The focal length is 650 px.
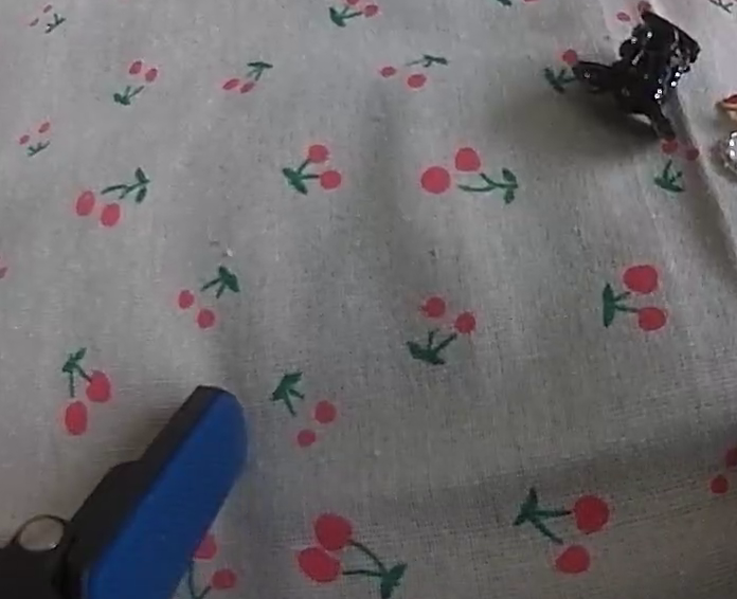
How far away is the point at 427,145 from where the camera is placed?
130 mm

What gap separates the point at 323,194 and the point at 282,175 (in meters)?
0.01

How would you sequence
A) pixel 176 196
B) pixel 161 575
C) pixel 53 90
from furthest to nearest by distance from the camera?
1. pixel 53 90
2. pixel 176 196
3. pixel 161 575

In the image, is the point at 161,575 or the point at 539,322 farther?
the point at 539,322

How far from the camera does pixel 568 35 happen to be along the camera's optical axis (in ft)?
0.44

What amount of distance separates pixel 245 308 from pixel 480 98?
0.07m

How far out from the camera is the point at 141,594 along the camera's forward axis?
7.7cm

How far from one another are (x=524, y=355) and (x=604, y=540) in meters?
0.04

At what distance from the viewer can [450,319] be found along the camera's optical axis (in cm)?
11.5

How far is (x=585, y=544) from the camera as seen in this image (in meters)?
0.09

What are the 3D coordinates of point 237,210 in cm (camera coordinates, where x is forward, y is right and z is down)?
(13.3, -2.7, -1.8)

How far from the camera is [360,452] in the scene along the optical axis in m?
0.11

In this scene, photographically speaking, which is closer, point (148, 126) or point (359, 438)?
point (359, 438)

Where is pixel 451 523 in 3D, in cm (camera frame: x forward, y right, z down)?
(9.9, 1.2, 3.6)

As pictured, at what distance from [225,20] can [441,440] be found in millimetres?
117

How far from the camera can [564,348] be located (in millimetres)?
108

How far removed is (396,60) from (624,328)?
78 millimetres

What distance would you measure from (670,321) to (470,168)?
0.162 ft

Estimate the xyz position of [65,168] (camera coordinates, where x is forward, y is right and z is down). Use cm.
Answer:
(14.7, -7.6, -2.9)

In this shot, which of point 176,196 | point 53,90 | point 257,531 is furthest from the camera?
point 53,90

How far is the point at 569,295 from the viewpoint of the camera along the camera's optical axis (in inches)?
4.41

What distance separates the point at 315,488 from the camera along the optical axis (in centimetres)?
10.7

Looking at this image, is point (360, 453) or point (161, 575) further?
point (360, 453)
